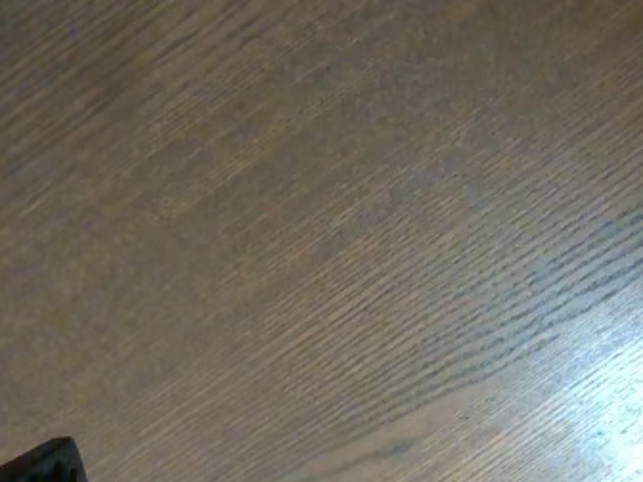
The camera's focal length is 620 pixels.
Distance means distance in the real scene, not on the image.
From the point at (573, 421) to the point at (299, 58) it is 19 cm.
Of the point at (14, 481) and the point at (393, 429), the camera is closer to the point at (14, 481).
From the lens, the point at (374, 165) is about 25 cm away.
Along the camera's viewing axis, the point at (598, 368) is 26 cm out.
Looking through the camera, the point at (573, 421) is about 26 cm away.
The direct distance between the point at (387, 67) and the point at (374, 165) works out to 4 cm.
